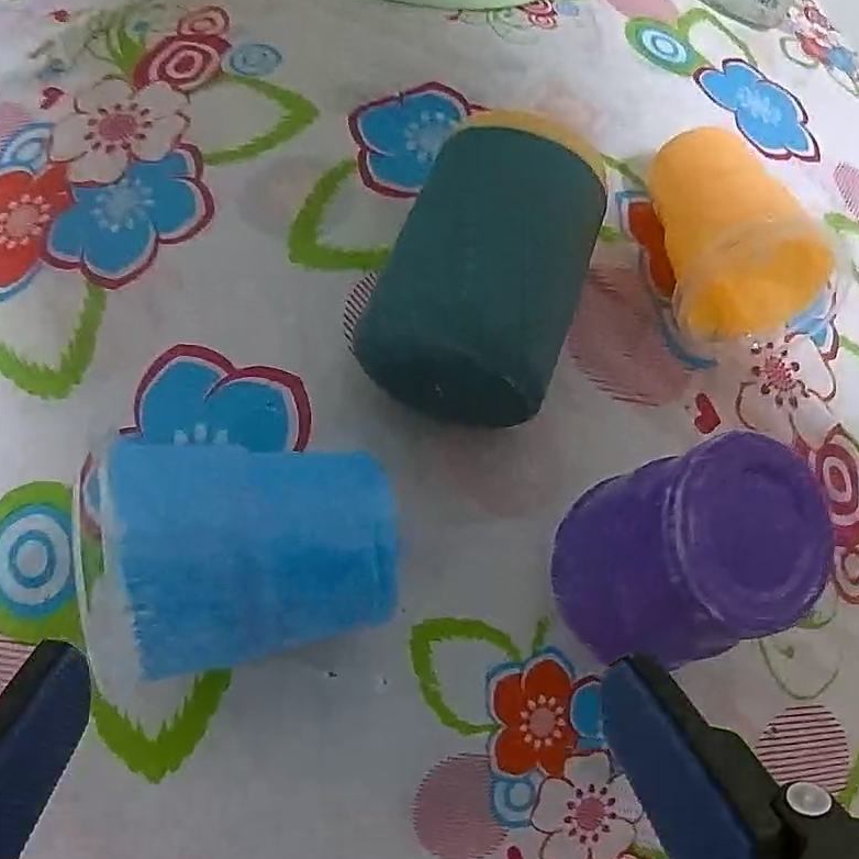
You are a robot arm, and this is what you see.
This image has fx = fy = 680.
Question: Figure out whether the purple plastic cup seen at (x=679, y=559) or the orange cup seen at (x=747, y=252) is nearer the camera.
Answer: the purple plastic cup

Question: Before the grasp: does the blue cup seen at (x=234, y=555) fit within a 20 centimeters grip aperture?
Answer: yes

